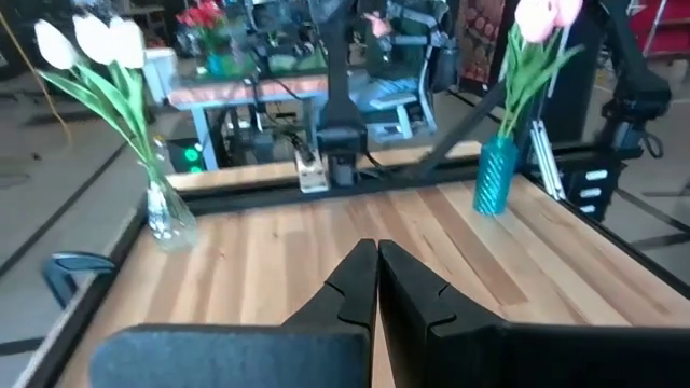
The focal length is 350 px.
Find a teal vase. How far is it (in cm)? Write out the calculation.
Position in the image: (496, 178)
Opposite edges: (489, 215), (502, 136)
Apparent size = √((502 − 489)² + (215 − 136)²) = 80 px
Physical size ≈ 13.5 cm
Depth = focal length × physical size ÷ apparent size = 350 × 13.5 ÷ 80 = 59.1 cm
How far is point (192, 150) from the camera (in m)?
2.070
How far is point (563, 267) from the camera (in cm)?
48.0
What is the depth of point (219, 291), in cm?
47.2
